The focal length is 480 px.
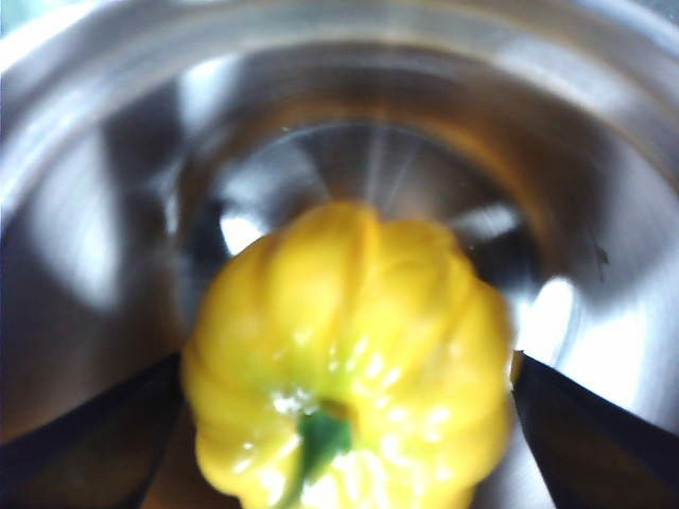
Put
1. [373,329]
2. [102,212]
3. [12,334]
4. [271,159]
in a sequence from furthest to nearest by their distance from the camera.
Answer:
[271,159]
[102,212]
[12,334]
[373,329]

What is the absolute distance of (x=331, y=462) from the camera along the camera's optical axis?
9.4 centimetres

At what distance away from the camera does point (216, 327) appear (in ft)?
0.33

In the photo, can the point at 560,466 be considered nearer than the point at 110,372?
Yes

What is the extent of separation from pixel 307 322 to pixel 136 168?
8.2cm

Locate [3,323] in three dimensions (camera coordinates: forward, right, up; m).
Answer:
(0.117, -0.084, -0.017)

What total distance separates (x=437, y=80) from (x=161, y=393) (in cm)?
11.6

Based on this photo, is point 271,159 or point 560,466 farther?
point 271,159

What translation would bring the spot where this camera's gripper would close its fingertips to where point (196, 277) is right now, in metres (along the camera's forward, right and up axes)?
(0.045, -0.054, 0.021)

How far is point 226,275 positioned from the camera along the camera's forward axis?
4.09 inches

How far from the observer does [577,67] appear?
0.14 meters

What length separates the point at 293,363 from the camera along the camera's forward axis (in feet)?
0.31

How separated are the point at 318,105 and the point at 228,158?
0.113 feet

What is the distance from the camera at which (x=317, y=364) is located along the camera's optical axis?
9.4cm

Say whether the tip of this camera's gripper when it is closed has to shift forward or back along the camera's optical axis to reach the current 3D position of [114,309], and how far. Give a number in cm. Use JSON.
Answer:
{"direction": "forward", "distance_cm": 2.3}

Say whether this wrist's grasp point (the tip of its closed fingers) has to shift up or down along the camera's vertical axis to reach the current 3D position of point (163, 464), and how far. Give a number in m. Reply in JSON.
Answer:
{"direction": "down", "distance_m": 0.031}

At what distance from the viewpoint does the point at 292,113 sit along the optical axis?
154mm

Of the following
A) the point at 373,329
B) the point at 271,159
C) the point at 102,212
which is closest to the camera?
the point at 373,329

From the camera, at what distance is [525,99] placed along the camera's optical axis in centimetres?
14.6

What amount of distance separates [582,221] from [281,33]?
109 mm

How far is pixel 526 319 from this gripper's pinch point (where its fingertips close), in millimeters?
79

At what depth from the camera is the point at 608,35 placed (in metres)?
0.13

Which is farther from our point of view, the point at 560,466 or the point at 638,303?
the point at 638,303

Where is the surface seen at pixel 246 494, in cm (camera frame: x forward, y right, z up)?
(9.5, -2.0, -4.8)

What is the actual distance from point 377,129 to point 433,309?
0.273 feet

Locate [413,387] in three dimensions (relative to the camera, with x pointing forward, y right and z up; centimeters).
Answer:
(9.6, 1.3, -2.7)

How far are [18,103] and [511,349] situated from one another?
0.427 feet
